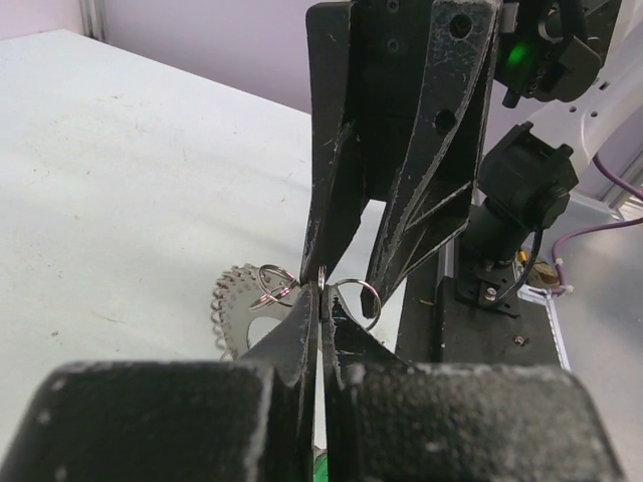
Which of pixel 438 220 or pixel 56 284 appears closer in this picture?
pixel 438 220

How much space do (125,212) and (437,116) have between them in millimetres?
350

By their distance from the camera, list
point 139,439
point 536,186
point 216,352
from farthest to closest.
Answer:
point 536,186, point 216,352, point 139,439

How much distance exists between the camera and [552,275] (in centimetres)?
47.9

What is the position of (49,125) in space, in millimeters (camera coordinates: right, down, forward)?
(-339, -146, 478)

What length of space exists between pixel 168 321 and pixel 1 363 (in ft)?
0.351

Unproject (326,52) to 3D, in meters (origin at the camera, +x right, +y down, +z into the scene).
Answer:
(0.000, -0.080, 0.163)

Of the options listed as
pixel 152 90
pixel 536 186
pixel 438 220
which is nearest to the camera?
pixel 438 220

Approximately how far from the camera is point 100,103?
0.545 metres

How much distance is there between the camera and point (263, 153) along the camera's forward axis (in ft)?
1.805

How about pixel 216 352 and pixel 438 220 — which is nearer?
pixel 438 220

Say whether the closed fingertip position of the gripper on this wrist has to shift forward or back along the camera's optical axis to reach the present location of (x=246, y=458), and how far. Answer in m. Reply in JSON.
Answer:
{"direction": "back", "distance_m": 0.118}

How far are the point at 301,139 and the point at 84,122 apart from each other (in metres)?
0.295

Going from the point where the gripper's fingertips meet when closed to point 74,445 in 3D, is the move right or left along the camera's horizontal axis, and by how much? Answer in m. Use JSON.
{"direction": "left", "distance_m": 0.018}

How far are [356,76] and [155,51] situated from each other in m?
0.767

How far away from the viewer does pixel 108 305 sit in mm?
312

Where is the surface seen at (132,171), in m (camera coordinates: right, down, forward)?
(-0.222, -0.084, 0.450)

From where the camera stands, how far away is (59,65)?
0.598 m

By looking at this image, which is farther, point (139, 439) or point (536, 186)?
point (536, 186)

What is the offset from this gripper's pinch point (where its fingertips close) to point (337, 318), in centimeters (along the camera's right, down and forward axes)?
(0.5, 0.3, -4.3)

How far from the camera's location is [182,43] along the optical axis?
750mm

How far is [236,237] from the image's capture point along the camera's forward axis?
40.9cm

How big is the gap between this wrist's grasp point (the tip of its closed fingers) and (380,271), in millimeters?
25

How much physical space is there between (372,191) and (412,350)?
0.210 m

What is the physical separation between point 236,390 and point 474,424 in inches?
0.78

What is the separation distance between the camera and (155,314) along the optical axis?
12.49 inches

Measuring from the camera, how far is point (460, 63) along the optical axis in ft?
0.459
